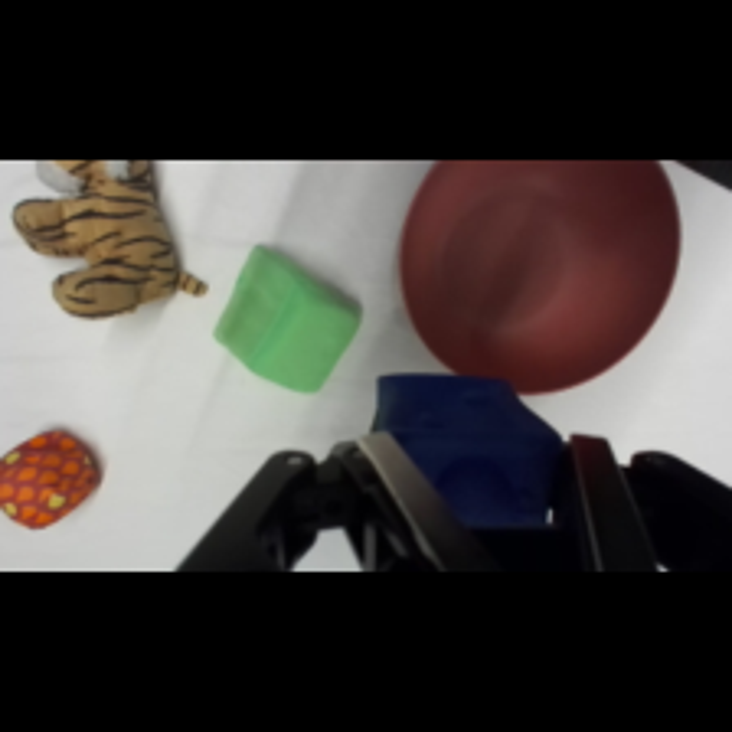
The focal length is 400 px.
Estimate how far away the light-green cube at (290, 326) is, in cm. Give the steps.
True size ≈ 9.2 cm
Opposite edges: (234, 290), (339, 358)
Size in pixels = √((339 − 234)² + (358 − 290)²) = 125 px
Depth = focal length × true size ÷ size in pixels = 400 × 9.2 ÷ 125 = 29.4 cm
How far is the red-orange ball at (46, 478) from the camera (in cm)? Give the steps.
True size ≈ 6.1 cm
Opposite edges: (29, 443), (64, 513)
Size in pixels = √((64 − 29)² + (513 − 443)²) = 78 px
Depth = focal length × true size ÷ size in pixels = 400 × 6.1 ÷ 78 = 31.3 cm
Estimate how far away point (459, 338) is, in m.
0.299
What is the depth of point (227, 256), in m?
0.304
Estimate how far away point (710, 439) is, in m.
0.334
